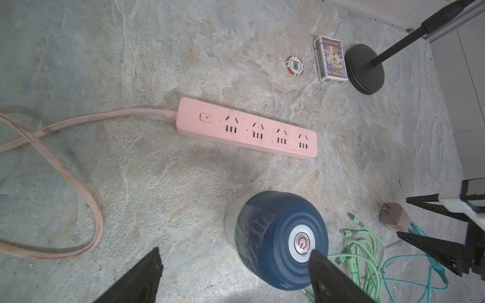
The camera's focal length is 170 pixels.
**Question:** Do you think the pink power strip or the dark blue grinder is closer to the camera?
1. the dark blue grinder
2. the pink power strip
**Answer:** 1. the dark blue grinder

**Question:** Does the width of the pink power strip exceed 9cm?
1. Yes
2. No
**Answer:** 2. No

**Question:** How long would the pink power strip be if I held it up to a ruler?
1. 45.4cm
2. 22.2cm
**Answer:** 2. 22.2cm

